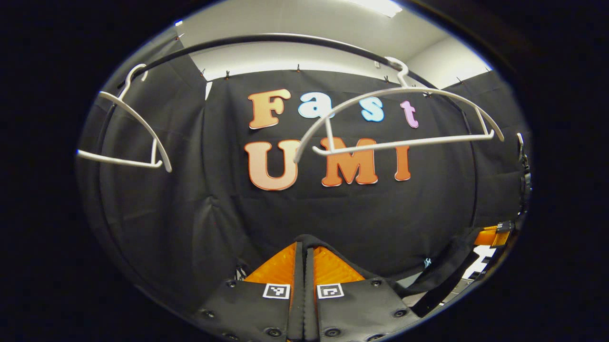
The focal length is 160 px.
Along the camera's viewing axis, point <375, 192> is 0.832 metres out.
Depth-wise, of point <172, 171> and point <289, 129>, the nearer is point <172, 171>.
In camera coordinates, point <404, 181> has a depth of 0.818 metres.
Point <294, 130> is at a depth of 0.826 metres.
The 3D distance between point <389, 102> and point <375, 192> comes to 0.731 metres.
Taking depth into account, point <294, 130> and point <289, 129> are 0.028 metres apart.
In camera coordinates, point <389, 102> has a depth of 0.852 metres.
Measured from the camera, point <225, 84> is 0.834 metres away.
